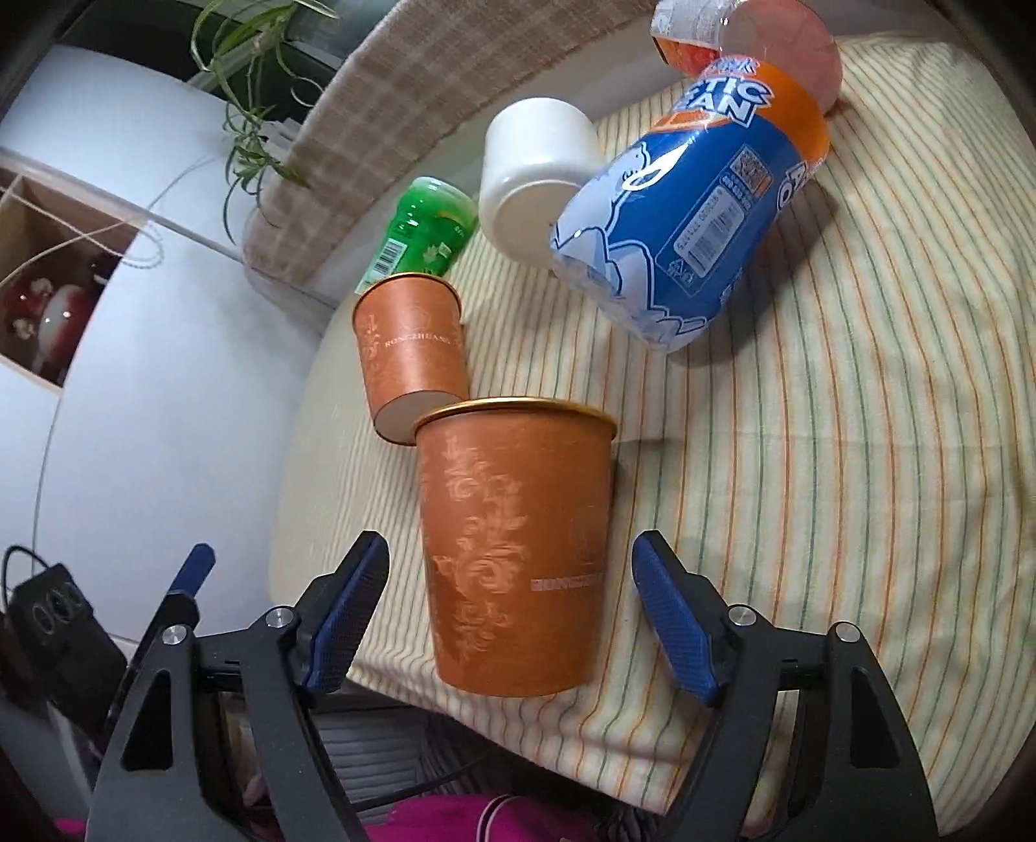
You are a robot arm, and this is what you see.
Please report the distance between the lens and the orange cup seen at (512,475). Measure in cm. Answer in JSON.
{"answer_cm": 10.6}
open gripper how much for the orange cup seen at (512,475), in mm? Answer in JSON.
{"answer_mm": 56}
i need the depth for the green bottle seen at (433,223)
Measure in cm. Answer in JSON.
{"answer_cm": 28.2}
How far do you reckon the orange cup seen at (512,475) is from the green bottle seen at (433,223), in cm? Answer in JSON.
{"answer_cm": 25.5}
